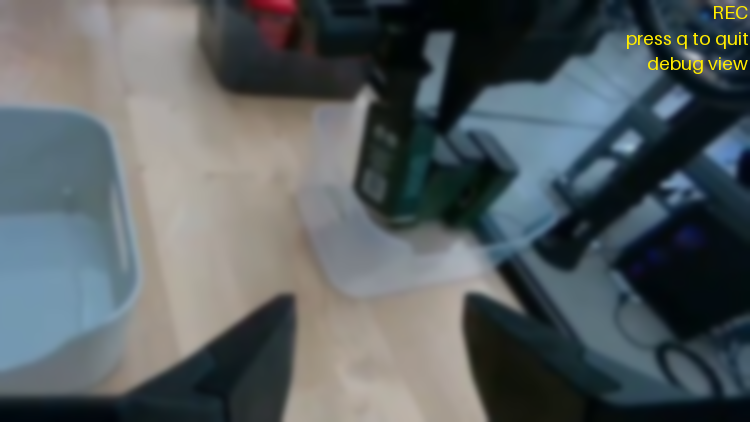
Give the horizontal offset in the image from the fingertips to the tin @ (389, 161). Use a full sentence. The left/right displacement of the tin @ (389, 161) relative to the tool tip is 2.8 cm to the right.
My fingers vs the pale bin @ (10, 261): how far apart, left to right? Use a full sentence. The horizontal offset in the image from the tool tip to the pale bin @ (10, 261) is 20.5 cm to the left.
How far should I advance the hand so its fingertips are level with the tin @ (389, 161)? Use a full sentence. The gripper's remaining advance to be level with the tin @ (389, 161) is 22.1 cm.
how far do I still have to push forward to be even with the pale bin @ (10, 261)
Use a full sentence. The pale bin @ (10, 261) lies ahead of the gripper tips, along the gripper axis, by 13.0 cm.
